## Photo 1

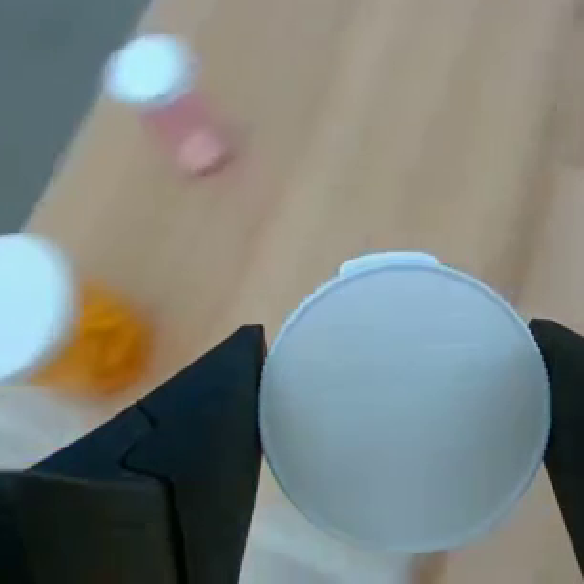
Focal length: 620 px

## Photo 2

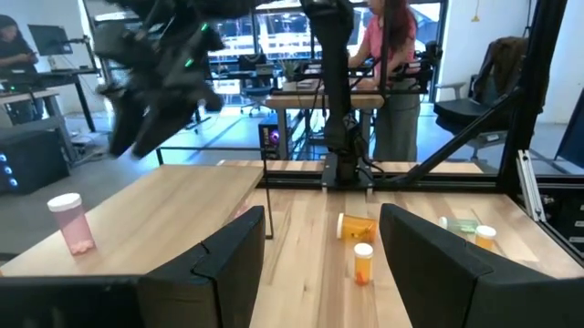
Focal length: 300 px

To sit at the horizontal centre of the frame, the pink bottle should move right.
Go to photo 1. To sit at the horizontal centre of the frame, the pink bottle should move right.
